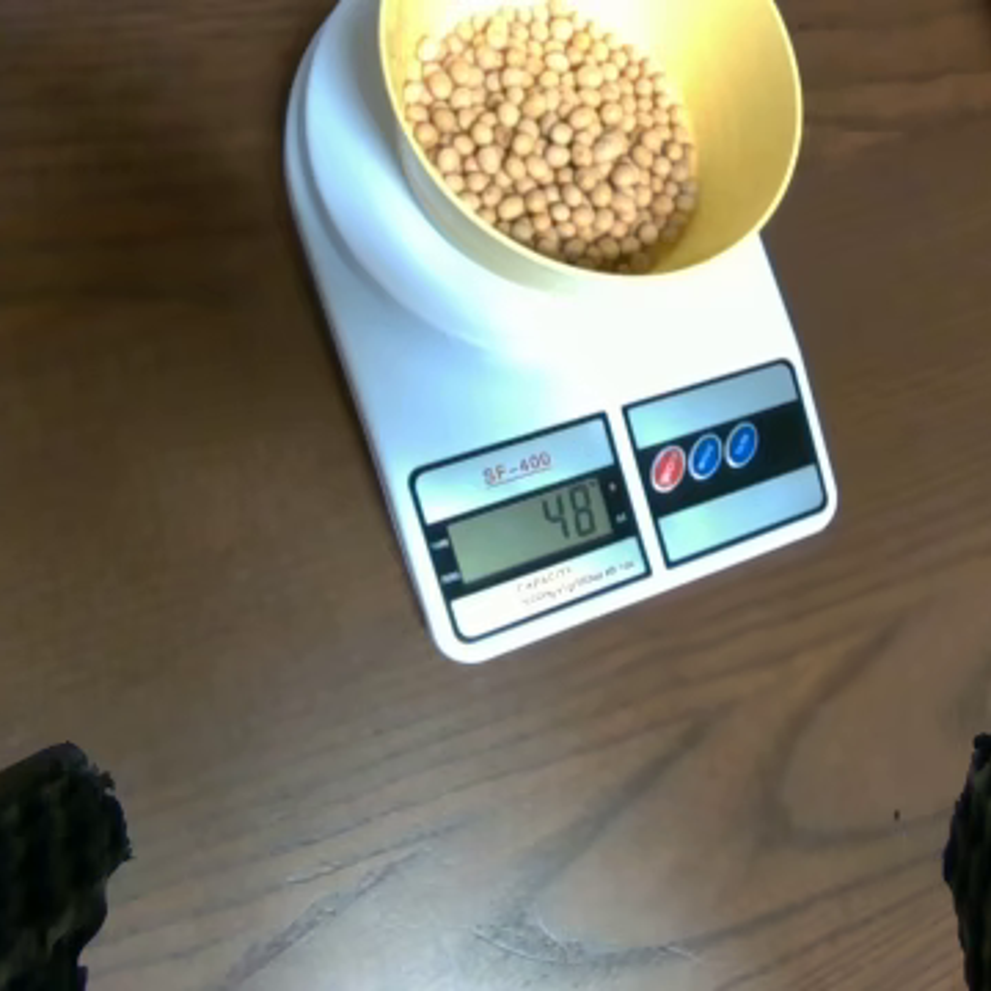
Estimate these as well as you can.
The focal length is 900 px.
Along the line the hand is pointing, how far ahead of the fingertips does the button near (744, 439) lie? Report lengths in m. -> 0.211
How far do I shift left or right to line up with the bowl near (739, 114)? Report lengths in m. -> 0.060 right
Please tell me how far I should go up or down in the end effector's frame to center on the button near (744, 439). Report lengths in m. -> 0.044 down
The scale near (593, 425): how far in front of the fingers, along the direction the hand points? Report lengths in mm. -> 195
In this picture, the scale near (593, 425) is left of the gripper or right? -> right
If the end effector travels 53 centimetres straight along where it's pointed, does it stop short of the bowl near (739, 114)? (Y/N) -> N
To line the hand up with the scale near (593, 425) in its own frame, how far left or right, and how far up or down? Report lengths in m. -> 0.016 right; 0.033 down
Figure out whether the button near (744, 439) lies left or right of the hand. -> right
